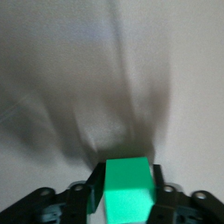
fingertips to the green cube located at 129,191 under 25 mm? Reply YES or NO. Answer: NO.
